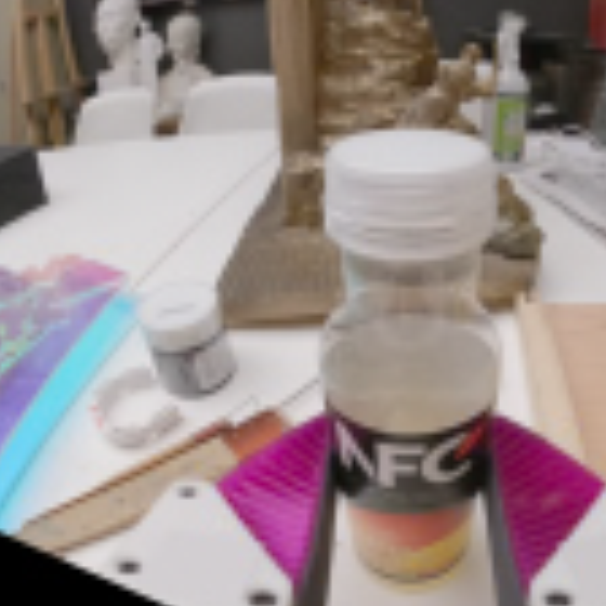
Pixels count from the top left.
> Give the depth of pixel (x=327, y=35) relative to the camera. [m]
0.447 meters
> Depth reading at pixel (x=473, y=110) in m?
1.428 meters
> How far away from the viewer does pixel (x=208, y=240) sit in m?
0.528 meters
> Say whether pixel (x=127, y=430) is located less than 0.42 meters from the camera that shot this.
Yes
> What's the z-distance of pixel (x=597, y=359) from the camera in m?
0.284 meters
